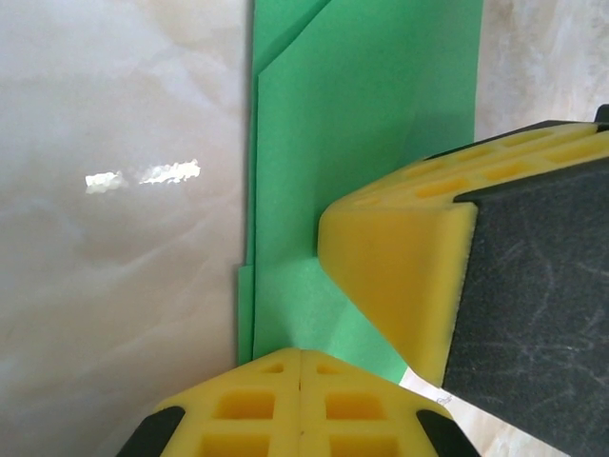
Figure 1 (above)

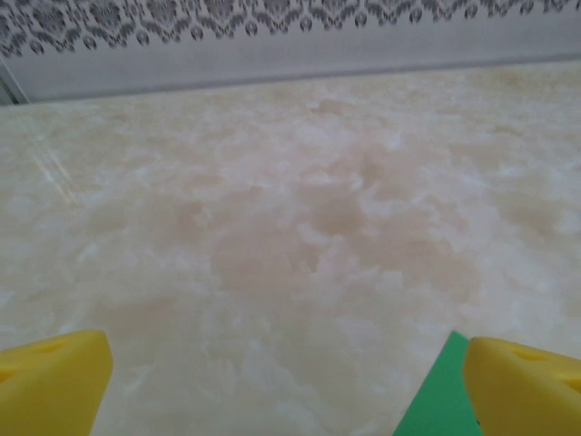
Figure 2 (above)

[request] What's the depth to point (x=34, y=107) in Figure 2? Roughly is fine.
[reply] 385 millimetres
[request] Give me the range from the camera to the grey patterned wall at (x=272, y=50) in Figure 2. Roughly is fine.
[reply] 400 millimetres
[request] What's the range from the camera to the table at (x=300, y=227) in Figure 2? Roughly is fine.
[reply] 250 millimetres
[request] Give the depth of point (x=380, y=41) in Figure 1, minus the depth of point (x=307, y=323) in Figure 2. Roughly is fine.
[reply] -105 millimetres
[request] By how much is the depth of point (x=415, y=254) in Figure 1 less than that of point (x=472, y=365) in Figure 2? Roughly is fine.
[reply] 28 millimetres
